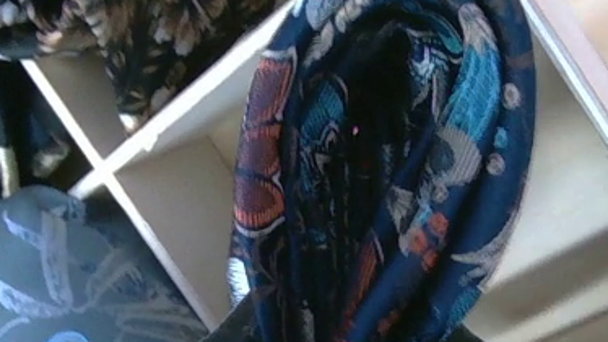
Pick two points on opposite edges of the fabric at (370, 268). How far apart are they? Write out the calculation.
Physical span ≈ 3.6 cm
Edge pixels: (232, 245), (482, 287)
Apparent span = √((482 − 232)² + (287 − 245)²) = 254 px
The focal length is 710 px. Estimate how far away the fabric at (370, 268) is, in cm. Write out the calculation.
Distance from the camera = focal length × physical span ÷ apparent span = 710 × 3.6 ÷ 254 = 10.1 cm
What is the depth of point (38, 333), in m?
0.162
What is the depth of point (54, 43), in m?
0.156
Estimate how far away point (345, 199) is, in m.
0.110
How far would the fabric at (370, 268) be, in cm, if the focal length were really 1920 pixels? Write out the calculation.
Distance from the camera = focal length × physical span ÷ apparent span = 1920 × 3.6 ÷ 254 = 27.2 cm
